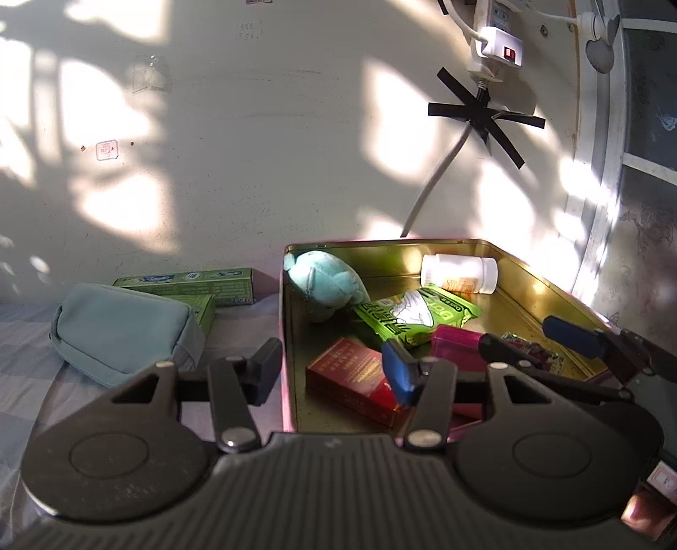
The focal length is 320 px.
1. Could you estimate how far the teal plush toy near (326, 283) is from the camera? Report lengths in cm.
Close to 30 centimetres.
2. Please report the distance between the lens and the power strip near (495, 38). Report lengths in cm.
Looks like 26 centimetres.
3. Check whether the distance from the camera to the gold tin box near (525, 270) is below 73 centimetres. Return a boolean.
True
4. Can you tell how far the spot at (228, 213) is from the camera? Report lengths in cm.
37 centimetres.
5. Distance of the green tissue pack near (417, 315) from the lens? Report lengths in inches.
About 13 inches.
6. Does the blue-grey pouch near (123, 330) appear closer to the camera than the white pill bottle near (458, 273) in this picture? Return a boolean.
True
